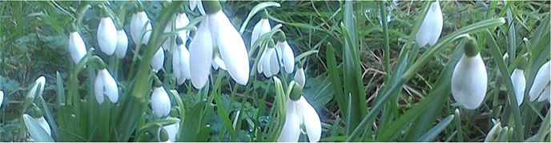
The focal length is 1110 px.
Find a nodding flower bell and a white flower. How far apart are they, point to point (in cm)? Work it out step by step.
Nodding flower bell: at (469, 77), depth ~ 38.9 cm
White flower: at (230, 46), depth ~ 39.8 cm
Gap in the image plane ~ 8.5 cm
Depth gap = 39.8 - 38.9 = 0.9 cm
Distance = sqrt(gap in the image plane**2 + depth gap**2) = sqrt(8.5**2 + 0.9**2) = 8.5 cm
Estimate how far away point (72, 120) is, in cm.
49.6
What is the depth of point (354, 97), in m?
0.519
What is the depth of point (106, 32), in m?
0.490
